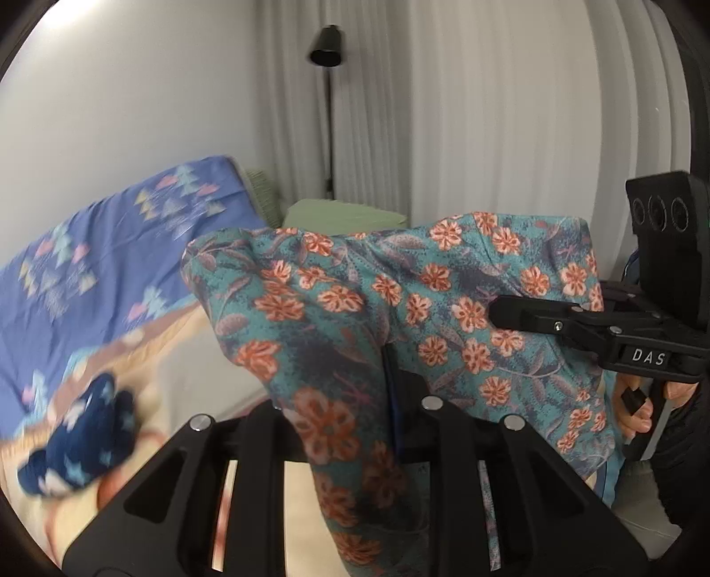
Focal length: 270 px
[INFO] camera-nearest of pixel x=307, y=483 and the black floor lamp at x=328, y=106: Pixel x=307, y=483
